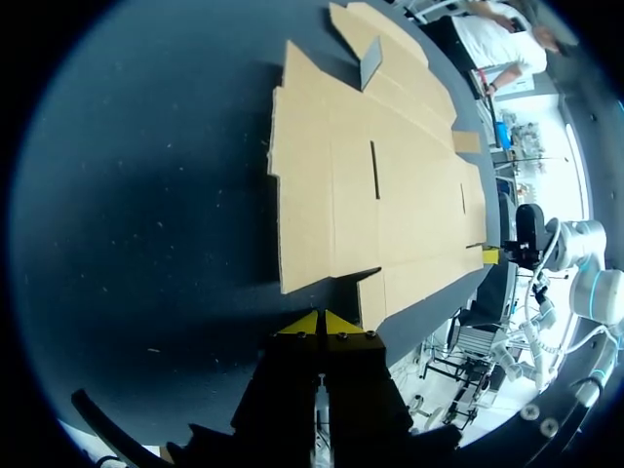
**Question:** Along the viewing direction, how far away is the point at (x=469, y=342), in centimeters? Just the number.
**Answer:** 128.7

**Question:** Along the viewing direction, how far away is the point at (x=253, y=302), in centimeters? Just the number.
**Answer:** 9.3

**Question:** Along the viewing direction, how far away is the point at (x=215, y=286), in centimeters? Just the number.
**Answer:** 8.3

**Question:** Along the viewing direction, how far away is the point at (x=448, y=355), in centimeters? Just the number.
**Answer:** 131.6

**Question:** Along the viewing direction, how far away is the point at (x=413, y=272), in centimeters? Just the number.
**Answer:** 16.2

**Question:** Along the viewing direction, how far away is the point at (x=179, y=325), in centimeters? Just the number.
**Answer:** 7.2

